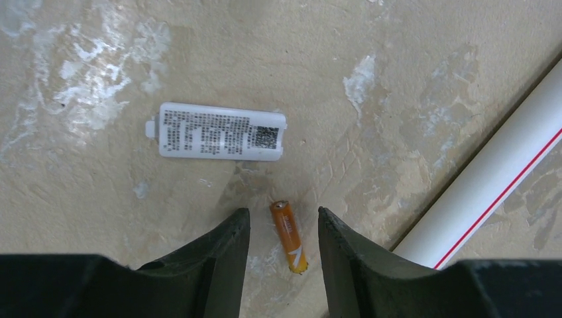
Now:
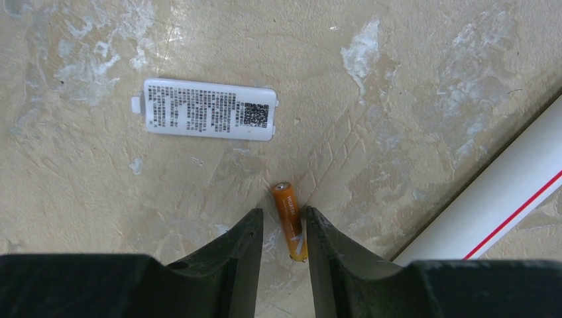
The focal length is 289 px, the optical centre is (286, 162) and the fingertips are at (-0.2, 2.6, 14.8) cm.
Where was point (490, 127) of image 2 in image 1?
[457, 144]
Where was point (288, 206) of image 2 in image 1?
[284, 224]
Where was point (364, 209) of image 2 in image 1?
[357, 219]
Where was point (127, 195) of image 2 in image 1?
[128, 220]
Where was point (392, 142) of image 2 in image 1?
[382, 159]
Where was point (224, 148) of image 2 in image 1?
[233, 168]
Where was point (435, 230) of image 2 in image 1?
[416, 234]
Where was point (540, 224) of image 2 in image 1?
[492, 222]
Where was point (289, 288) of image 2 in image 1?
[288, 299]
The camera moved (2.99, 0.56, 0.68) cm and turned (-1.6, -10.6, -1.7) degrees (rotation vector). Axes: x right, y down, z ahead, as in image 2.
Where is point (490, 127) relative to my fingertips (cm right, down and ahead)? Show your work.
In image 1: (457, 144)
Lens distortion: small
Corrected for the turn = (457, 144) rotated by (1.6, 10.6, 1.7) degrees = (540, 139)
Shift in x = 540 − 490 = 50 px
Pixels from centre = 540 − 286 = 254 px
Depth = (focal length × move right − pixels from centre × move ahead) ÷ shift = (289 × 2.99 − 254 × 0.68) ÷ 50 = (864.11 − 172.72) ÷ 50 = 691.39 ÷ 50 = 13.8 cm
Right of the camera ≈ 9.9 cm
Down from the camera ≈ -1.7 cm
From the fingertips = (right, down, depth) − fingertips = (9.9, -1.7, 13.8) − (-0.2, 2.6, 14.8) = (10.1, -4.3, -1.0) cm
Between the fingers? no
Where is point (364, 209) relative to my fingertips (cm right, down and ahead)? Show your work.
In image 1: (357, 219)
Lens distortion: small
Corrected for the turn = (357, 219) rotated by (1.6, 10.6, 1.7) degrees = (415, 217)
Shift in x = 415 − 364 = 51 px
Pixels from centre = 415 − 286 = 129 px
Depth = (focal length × move right − pixels from centre × move ahead) ÷ shift = (289 × 2.99 − 129 × 0.68) ÷ 51 = (864.11 − 87.72) ÷ 51 = 776.39 ÷ 51 = 15.2 cm
Right of the camera = (x − centre x) × depth ÷ focal length = (364 − 286) × 15.2 ÷ 289 = 4.1 cm
Down from the camera = (y − centre y) × depth ÷ focal length = (209 − 162) × 15.2 ÷ 289 = 2.5 cm
From the fingertips = (right, down, depth) − fingertips = (4.1, 2.5, 15.2) − (-0.2, 2.6, 14.8) = (4.3, -0.1, 0.4) cm
Between the fingers? maybe
